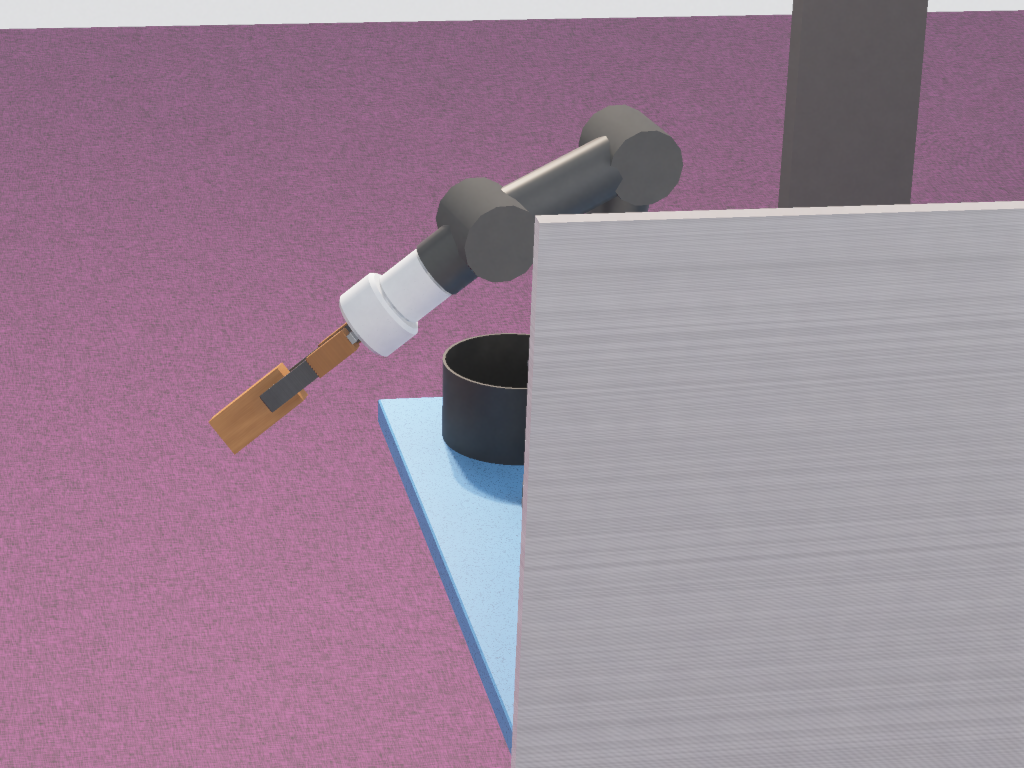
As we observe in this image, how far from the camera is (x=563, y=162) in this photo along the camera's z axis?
11.534 ft

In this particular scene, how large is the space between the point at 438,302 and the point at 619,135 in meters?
0.263

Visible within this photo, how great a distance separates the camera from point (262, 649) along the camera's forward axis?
17.134 ft

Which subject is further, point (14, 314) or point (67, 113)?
point (67, 113)

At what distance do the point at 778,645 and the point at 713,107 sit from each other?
15.551 ft

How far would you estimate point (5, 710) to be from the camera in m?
5.008

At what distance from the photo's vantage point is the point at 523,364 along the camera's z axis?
396.0 cm

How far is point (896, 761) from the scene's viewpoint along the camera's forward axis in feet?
10.732

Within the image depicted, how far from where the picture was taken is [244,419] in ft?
11.587

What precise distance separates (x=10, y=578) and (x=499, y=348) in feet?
5.586

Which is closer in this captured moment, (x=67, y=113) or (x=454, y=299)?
(x=454, y=299)

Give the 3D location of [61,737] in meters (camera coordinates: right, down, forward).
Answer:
(-0.659, 0.517, 4.939)

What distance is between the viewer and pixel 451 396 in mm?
3844

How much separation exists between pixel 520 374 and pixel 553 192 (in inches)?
20.29

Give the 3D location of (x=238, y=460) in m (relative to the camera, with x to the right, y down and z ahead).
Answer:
(-0.476, 0.133, 5.882)

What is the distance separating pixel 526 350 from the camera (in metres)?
3.954

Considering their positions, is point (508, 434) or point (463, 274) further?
point (508, 434)
